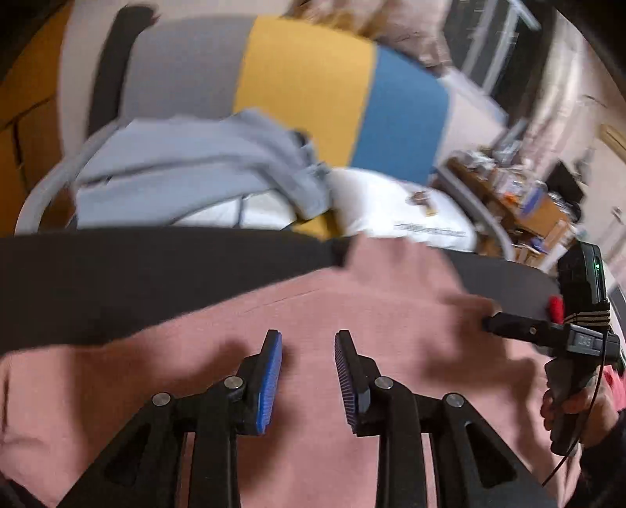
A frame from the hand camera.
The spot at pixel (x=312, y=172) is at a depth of 0.615 m.
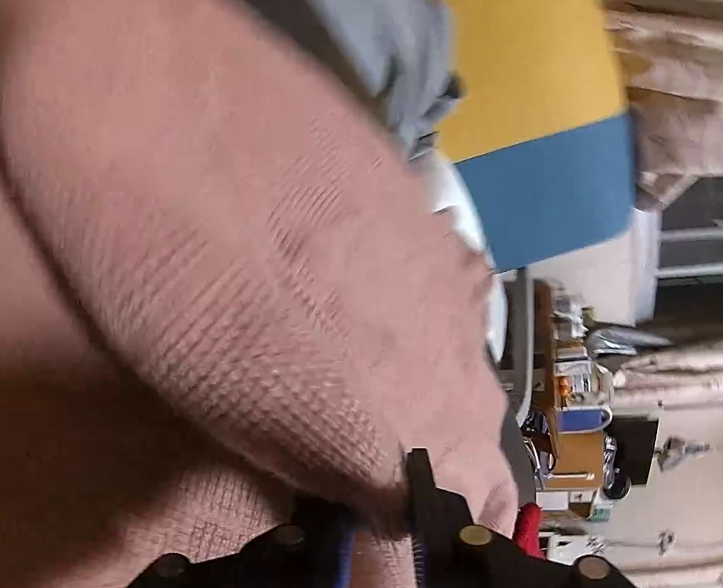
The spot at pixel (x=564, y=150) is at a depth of 0.768 m.
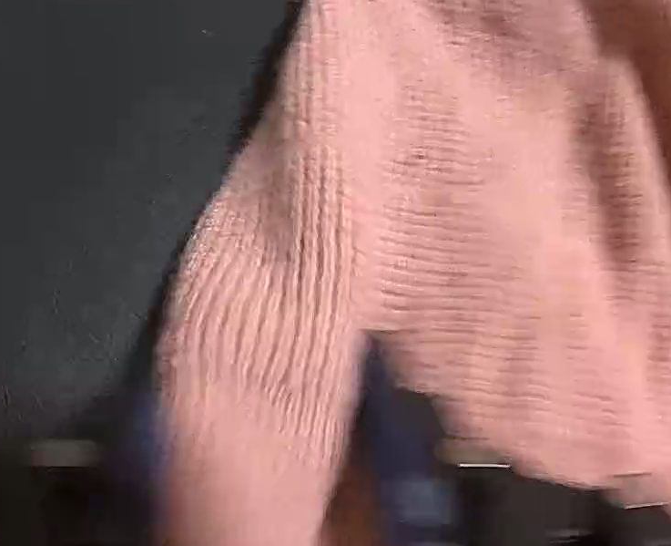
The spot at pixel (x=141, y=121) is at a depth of 0.151 m.
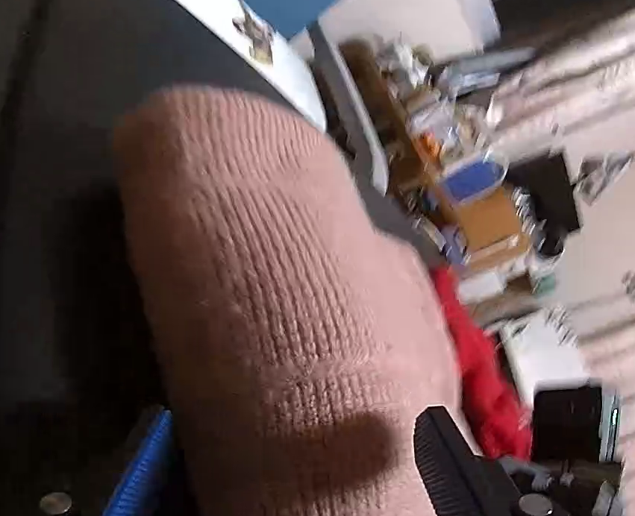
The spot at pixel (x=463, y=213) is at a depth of 2.247 m.
